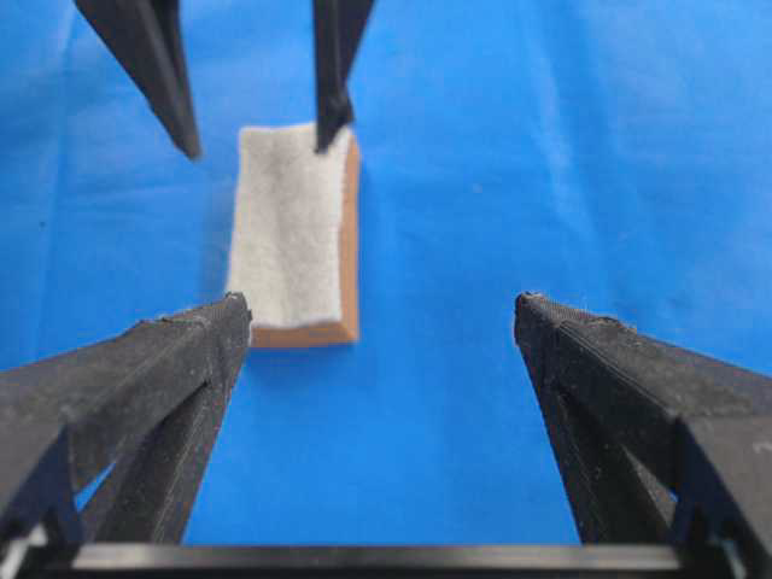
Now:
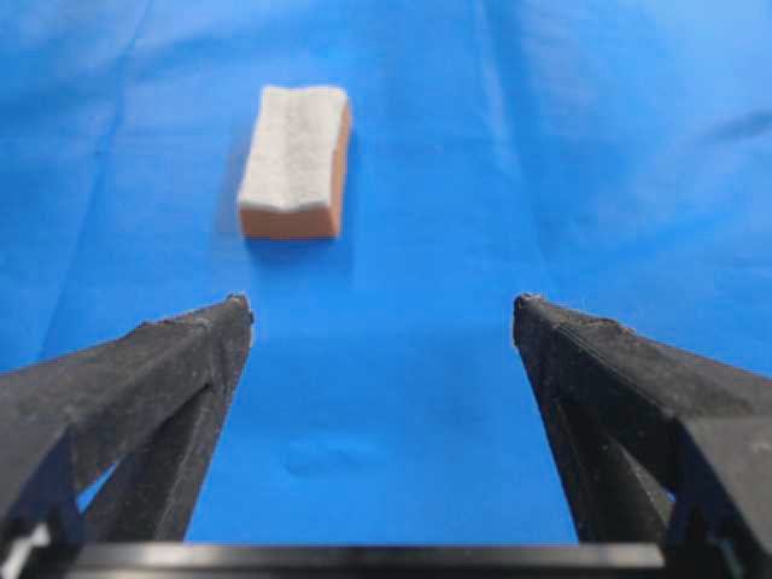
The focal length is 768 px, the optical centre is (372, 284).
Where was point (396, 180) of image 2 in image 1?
[424, 244]
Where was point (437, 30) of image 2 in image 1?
out of view
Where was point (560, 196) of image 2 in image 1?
[641, 258]
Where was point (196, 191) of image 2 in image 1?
[172, 276]
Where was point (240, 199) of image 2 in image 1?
hidden
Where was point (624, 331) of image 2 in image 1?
on the gripper
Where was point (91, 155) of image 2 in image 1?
[38, 229]
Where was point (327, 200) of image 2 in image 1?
[336, 314]
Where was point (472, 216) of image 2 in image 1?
hidden
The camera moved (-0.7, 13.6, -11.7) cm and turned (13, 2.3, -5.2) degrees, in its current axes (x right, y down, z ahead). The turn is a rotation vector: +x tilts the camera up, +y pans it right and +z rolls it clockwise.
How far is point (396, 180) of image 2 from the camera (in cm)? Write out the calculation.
Same point in image 1: (424, 244)
Lens distortion: small
Without the rotation = (424, 244) rotated by (-13, -2.3, 5.2) degrees = (389, 423)
Disparity in y = 423 − 180 = 243 px
Pixels from centre = 423 − 284 = 139 px
Depth = (focal length × move down − pixels from centre × move ahead) / disparity = (768 × 13.6 − 139 × (-11.7)) / 243 = (10444.8 − (-1626.3)) / 243 = 12071.1 / 243 = 49.7 cm
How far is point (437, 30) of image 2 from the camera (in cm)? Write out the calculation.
Same point in image 1: out of view, so can't triangulate
Depth by eye ≈ 59.5 cm
